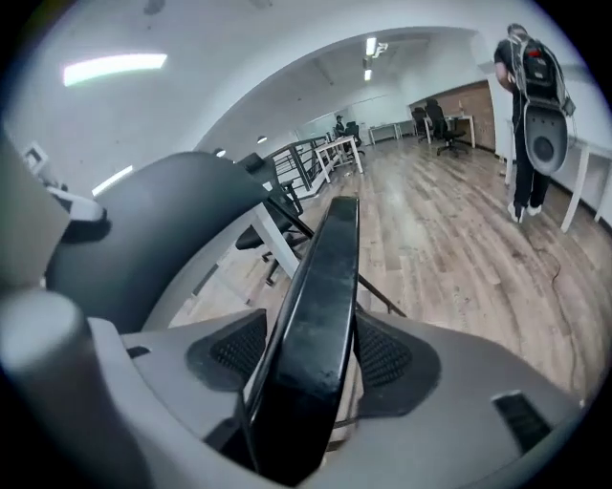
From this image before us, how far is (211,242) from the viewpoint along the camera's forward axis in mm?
286

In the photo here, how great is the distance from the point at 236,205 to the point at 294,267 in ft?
1.121

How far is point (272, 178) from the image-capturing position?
1.356 meters

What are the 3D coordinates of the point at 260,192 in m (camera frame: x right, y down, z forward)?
(-0.131, -0.136, 0.377)

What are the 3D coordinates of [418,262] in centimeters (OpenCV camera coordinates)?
(72.0, 13.5, 80.1)

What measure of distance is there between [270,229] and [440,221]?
133.3 centimetres

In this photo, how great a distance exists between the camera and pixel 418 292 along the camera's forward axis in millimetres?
662

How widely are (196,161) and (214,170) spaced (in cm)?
4.3

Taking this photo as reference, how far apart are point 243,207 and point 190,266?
0.181m

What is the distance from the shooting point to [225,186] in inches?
11.15

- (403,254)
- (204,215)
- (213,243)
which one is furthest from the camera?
(403,254)

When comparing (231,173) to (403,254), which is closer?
(231,173)

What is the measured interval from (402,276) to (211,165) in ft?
3.357

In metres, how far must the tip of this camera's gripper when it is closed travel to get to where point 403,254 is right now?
1.045

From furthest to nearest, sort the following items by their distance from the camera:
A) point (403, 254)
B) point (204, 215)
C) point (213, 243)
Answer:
point (403, 254) > point (213, 243) > point (204, 215)

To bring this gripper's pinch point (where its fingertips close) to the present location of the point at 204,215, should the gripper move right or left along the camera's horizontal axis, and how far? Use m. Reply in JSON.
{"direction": "left", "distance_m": 0.200}

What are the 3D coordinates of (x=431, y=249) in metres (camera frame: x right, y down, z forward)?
(0.854, 0.058, 0.813)

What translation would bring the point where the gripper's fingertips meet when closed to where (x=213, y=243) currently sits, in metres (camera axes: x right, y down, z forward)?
(-0.206, -0.049, 0.186)

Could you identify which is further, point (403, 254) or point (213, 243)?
point (403, 254)

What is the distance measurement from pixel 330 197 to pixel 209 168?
7.202 feet

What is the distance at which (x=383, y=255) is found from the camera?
0.972m

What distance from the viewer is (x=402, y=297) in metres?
0.691

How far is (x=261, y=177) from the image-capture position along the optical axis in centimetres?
137.7

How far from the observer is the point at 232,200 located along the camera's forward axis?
30.3 centimetres

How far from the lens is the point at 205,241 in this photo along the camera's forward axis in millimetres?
262
